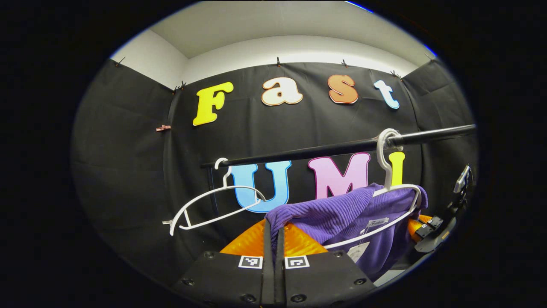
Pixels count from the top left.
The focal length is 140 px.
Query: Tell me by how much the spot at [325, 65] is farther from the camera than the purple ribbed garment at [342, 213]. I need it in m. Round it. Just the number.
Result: 0.61
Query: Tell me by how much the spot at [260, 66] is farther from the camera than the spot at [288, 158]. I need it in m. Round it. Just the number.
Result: 0.53
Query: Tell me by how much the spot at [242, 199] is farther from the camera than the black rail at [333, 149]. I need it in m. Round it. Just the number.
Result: 0.49
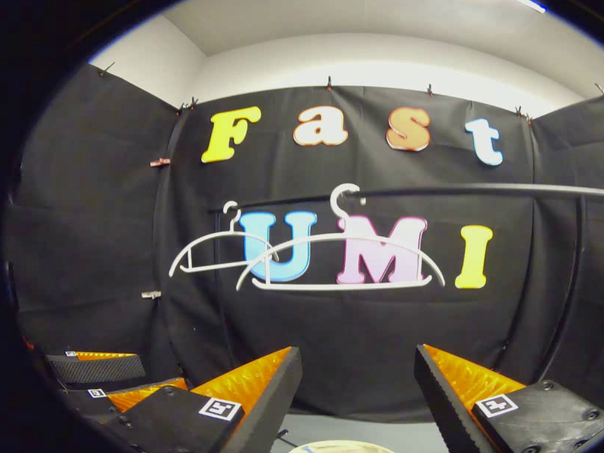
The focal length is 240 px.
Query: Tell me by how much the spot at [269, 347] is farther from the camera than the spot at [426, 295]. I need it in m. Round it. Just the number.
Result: 0.12
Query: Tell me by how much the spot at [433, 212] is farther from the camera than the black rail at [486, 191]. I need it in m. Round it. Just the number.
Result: 0.61
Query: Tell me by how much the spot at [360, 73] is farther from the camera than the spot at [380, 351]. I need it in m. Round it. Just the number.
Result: 0.13
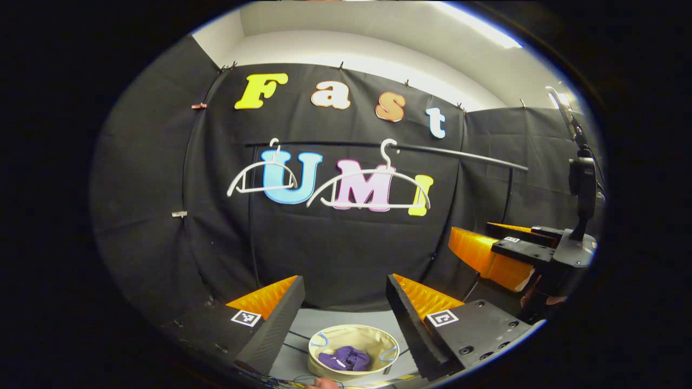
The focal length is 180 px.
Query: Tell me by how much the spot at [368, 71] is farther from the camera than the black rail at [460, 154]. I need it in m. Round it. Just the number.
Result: 0.59
